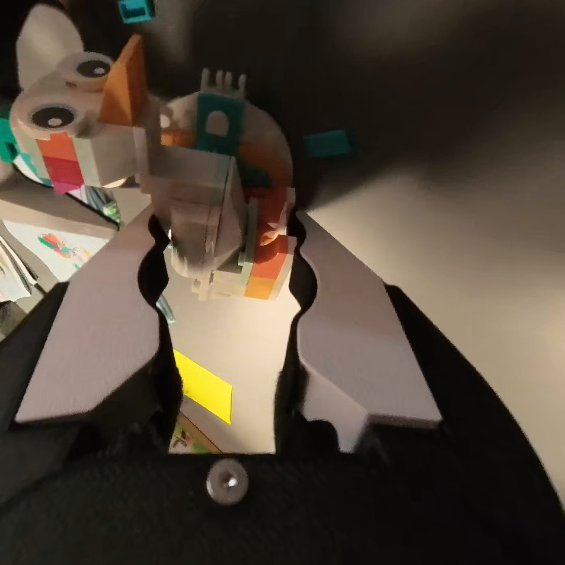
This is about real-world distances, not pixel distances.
How long would a straight line from pixel [162, 276] to pixel [461, 423] be? Tell me briefly.
=> 3 inches or so.
How long would a straight line from pixel [339, 231] to pixel [291, 406] be? Tell me briefly.
=> 3 inches or so.
How long would a straight line from pixel [226, 230] to pixel [255, 400] be? Tell me briefly.
=> 8 inches or so.
Depth-wise, pixel [162, 276] or pixel [461, 423]: which comes first? Tell me briefly.
=> Pixel [461, 423], by the look of it.
